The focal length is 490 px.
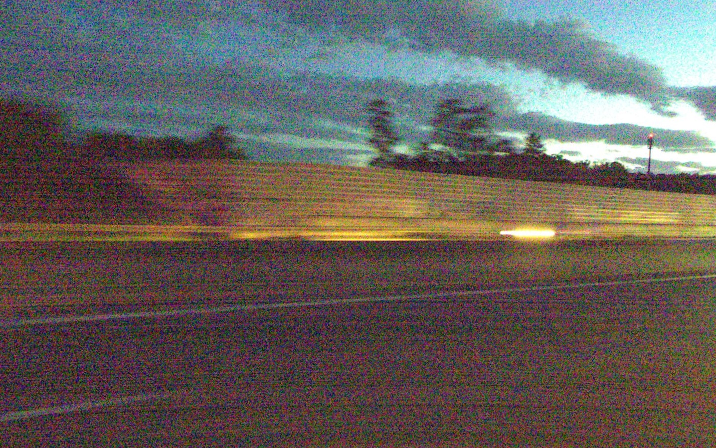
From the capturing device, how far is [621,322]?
719 cm

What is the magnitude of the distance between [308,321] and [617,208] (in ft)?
141

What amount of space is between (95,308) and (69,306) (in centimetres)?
51

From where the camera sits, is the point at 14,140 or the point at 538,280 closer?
the point at 538,280

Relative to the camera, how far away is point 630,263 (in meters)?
14.1

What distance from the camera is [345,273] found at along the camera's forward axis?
10.2 m

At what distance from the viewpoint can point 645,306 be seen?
8.59 meters

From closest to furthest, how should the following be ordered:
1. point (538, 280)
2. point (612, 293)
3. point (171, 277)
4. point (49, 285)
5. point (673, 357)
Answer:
point (673, 357), point (49, 285), point (171, 277), point (612, 293), point (538, 280)

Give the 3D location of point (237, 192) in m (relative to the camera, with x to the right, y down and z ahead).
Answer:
(-6.66, -1.70, 28.41)

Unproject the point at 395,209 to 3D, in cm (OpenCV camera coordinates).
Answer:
(255, -93, 3263)

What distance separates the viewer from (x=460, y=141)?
62.5 m

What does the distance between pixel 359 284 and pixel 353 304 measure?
1759 mm

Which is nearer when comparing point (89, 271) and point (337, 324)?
point (337, 324)

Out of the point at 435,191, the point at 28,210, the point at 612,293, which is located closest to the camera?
the point at 612,293

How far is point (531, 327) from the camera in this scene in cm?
678

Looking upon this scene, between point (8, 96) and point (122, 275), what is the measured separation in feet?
119

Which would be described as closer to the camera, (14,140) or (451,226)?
(14,140)

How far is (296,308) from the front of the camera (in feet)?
26.4

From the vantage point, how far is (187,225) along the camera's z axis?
94.9 ft

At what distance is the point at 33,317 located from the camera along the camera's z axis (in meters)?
7.29

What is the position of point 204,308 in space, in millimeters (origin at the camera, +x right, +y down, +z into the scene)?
(-2397, 1275, 8047)

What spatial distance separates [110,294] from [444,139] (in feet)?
185

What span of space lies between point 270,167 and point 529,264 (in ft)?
64.4
